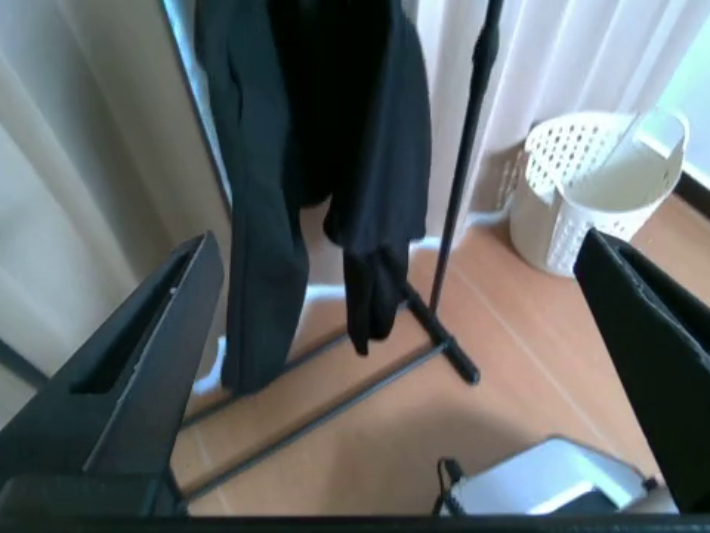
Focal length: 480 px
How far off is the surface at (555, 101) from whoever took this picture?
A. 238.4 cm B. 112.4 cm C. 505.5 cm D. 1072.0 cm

B. 112.4 cm

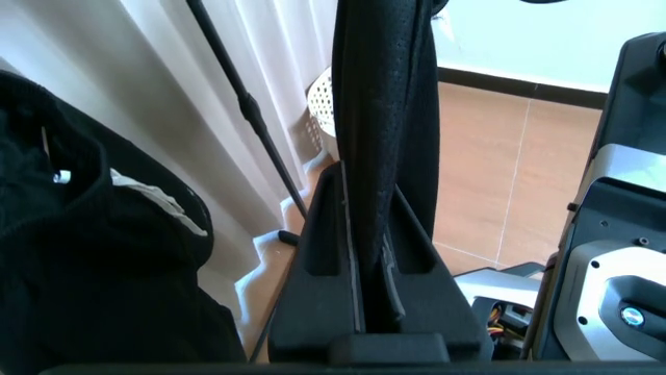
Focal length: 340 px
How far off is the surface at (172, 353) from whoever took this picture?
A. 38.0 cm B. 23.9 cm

A. 38.0 cm

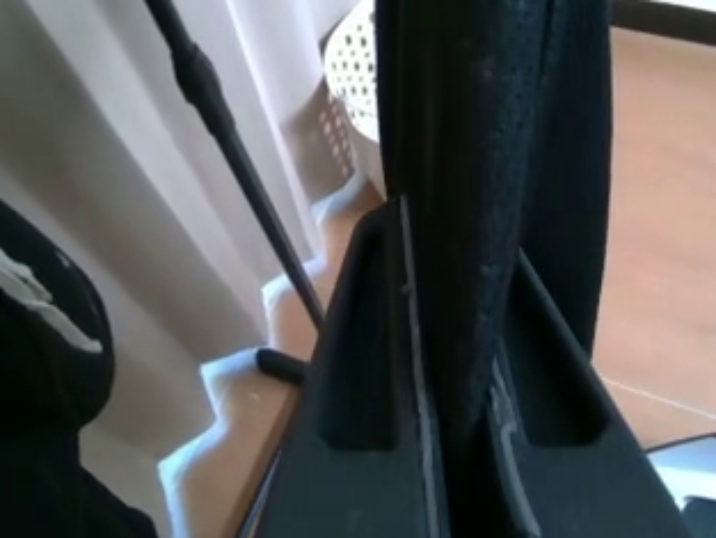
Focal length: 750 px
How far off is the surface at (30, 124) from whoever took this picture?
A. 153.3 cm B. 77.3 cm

B. 77.3 cm

